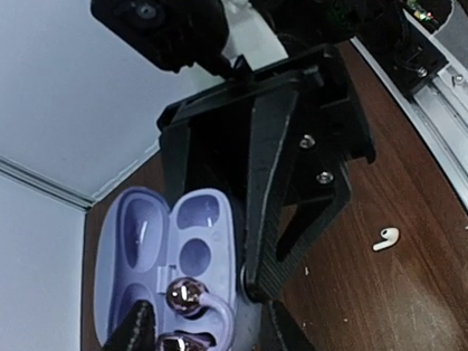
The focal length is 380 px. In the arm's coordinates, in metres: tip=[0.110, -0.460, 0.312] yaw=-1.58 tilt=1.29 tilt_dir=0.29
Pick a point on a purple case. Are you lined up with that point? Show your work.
Purple case: at (144, 257)
Where the gripper would land, going straight down: (238, 324)
Error right in the image ≈ -0.028 m
Error up in the image ≈ 0.025 m
Image right, in the arm's axes = (cos(yaw), sin(yaw)) = (cos(-1.58), sin(-1.58)) = (-0.009, -1.000)
Image up, in the arm's axes = (-sin(yaw), cos(yaw)) = (1.000, -0.009)
Move = error right * image right + error up * image up = -0.028 * (-0.009, -1.000) + 0.025 * (1.000, -0.009) = (0.025, 0.028) m
Target = tip + move = (0.110, -0.460) + (0.025, 0.028) = (0.135, -0.432) m
Distance to move = sqrt(0.025^2 + 0.028^2) = 0.038 m
Lined up (within 0.02 m)? 0.038 >= 0.02, so no
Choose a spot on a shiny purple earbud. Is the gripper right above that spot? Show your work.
Shiny purple earbud: at (185, 295)
Where the gripper would land, going straight down: (238, 324)
Error right in the image ≈ -0.012 m
Error up in the image ≈ 0.009 m
Image right, in the arm's axes = (cos(yaw), sin(yaw)) = (cos(-1.58), sin(-1.58)) = (-0.009, -1.000)
Image up, in the arm's axes = (-sin(yaw), cos(yaw)) = (1.000, -0.009)
Move = error right * image right + error up * image up = -0.012 * (-0.009, -1.000) + 0.009 * (1.000, -0.009) = (0.009, 0.012) m
Target = tip + move = (0.110, -0.460) + (0.009, 0.012) = (0.119, -0.448) m
Distance to move = sqrt(0.009^2 + 0.012^2) = 0.015 m
Lined up (within 0.02 m)? 0.015 < 0.02, so yes
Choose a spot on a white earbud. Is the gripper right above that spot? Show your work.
White earbud: at (389, 237)
Where the gripper would land, going straight down: (238, 324)
Error right in the image ≈ -0.031 m (as if seen from straight overhead; perspective puts the point's pixel right of the landing spot)
Error up in the image ≈ 0.119 m
Image right, in the arm's axes = (cos(yaw), sin(yaw)) = (cos(-1.58), sin(-1.58)) = (-0.009, -1.000)
Image up, in the arm's axes = (-sin(yaw), cos(yaw)) = (1.000, -0.009)
Move = error right * image right + error up * image up = -0.031 * (-0.009, -1.000) + 0.119 * (1.000, -0.009) = (0.119, 0.030) m
Target = tip + move = (0.110, -0.460) + (0.119, 0.030) = (0.229, -0.430) m
Distance to move = sqrt(0.119^2 + 0.030^2) = 0.123 m
Lined up (within 0.02 m)? 0.123 >= 0.02, so no
